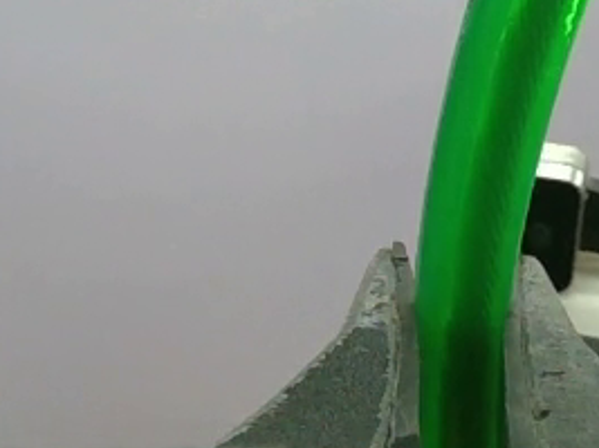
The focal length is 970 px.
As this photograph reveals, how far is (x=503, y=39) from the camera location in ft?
0.328

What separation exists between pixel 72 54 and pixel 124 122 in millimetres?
87

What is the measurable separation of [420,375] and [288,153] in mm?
794

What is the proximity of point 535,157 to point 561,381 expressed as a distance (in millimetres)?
25

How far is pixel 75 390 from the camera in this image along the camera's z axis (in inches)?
37.91

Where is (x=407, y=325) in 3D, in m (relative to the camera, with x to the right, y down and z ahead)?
(0.013, 0.012, 0.113)

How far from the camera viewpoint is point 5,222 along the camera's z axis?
39.00 inches

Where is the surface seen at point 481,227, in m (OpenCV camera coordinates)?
(0.020, 0.000, 0.106)

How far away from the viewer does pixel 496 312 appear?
110 millimetres

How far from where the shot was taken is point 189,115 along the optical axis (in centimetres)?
93.4

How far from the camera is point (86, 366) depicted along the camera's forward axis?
3.150 ft

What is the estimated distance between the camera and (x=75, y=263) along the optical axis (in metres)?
0.967

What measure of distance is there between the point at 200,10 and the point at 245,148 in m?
0.141

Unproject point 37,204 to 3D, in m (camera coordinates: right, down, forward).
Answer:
(-0.242, -0.020, 0.981)

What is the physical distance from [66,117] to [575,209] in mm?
769

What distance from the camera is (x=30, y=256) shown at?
982mm

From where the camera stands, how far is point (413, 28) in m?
0.866
